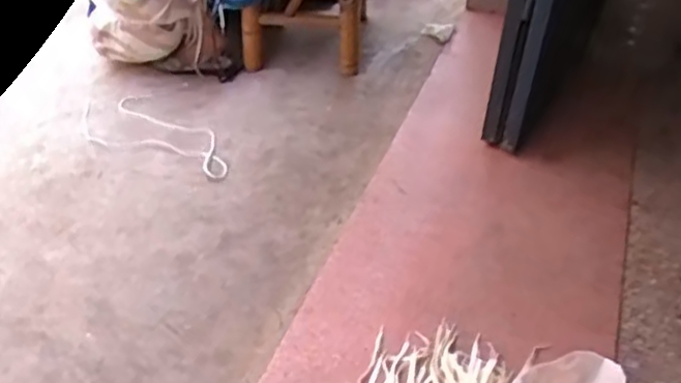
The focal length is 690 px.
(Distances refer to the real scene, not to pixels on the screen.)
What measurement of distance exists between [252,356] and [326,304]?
158mm

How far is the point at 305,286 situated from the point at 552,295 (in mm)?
435

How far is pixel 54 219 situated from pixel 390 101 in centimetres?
81.8

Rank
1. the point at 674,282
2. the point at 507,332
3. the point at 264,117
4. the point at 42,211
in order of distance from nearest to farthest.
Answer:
the point at 507,332, the point at 674,282, the point at 42,211, the point at 264,117

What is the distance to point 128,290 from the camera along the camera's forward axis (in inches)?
48.44

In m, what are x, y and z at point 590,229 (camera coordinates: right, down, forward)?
(0.488, 0.074, 1.344)

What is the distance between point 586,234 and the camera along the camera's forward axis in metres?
1.332

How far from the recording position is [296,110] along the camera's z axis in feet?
5.581

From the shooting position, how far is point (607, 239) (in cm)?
132.9

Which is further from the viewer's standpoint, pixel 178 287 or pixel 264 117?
pixel 264 117

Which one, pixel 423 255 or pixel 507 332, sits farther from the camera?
pixel 423 255

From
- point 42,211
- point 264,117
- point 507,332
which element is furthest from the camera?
point 264,117

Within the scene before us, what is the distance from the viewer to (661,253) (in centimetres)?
131.8

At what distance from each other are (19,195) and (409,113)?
88.5 cm

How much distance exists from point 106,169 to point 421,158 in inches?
27.65

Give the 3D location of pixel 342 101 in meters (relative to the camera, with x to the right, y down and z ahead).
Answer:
(0.004, -0.219, 1.685)

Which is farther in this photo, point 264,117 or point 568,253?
point 264,117

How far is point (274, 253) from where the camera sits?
130.9 centimetres

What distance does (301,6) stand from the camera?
1.773 meters

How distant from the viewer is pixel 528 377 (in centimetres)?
99.0

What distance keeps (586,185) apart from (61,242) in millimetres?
1095

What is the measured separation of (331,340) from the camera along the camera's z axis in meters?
1.124

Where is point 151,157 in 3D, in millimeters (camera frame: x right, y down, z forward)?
(-428, -76, 1560)
